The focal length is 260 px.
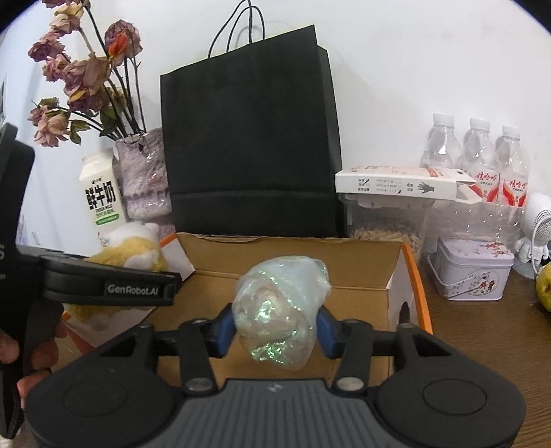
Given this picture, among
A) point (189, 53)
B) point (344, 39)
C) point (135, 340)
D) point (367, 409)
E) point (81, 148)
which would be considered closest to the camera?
point (367, 409)

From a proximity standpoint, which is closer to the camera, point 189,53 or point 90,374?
point 90,374

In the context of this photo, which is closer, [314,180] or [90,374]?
[90,374]

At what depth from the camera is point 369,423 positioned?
1.63 inches

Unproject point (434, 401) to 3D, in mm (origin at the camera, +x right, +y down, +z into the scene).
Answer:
(36, 35, 43)

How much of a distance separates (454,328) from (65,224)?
1.18 m

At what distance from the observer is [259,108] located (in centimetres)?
27.3

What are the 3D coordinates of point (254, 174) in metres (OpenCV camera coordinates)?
(-0.027, -0.093, 0.313)

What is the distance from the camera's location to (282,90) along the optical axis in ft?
0.82

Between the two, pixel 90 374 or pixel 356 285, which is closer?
pixel 90 374

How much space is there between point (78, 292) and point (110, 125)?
0.41 meters

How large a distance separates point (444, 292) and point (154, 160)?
461 mm

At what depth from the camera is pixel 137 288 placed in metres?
0.13

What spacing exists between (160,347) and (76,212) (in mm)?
917

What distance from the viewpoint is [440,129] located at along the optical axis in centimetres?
27.6

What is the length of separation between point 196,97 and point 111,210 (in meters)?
0.25

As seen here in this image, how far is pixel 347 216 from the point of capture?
30.6 cm

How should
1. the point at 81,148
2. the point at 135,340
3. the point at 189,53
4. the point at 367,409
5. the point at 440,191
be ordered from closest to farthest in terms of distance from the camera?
1. the point at 367,409
2. the point at 135,340
3. the point at 440,191
4. the point at 189,53
5. the point at 81,148

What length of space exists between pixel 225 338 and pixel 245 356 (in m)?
0.16

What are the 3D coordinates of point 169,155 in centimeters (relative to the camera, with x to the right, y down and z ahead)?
(-16.2, -14.1, 34.7)

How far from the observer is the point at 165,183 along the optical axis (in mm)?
383

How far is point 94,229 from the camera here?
0.39m

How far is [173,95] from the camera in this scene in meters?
0.31
